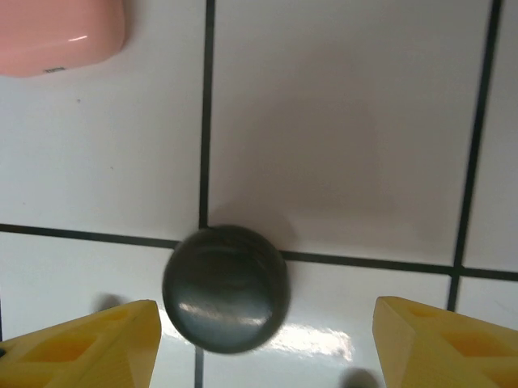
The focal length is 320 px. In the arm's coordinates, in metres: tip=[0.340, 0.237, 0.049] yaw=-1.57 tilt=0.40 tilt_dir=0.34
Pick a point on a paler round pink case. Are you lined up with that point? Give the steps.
Paler round pink case: at (47, 35)
Spot straight below the gripper: (273, 287)
Offset right in the picture ≈ -0.078 m
Offset up in the picture ≈ 0.090 m
Picture right, in the arm's axes = (cos(yaw), sin(yaw)) = (cos(-1.57), sin(-1.57)) = (0.001, -1.000)
Picture up, in the arm's axes = (-sin(yaw), cos(yaw)) = (1.000, 0.001)
Move = offset right × picture right + offset up × picture up = -0.078 × (0.001, -1.000) + 0.090 × (1.000, 0.001) = (0.090, 0.078) m
New position = tip + move = (0.340, 0.237) + (0.090, 0.078) = (0.430, 0.315) m
Length of the move = √(0.090² + 0.078²) = 0.119 m
Lined up (within 0.02 m)? 0.119 ≥ 0.02, so no
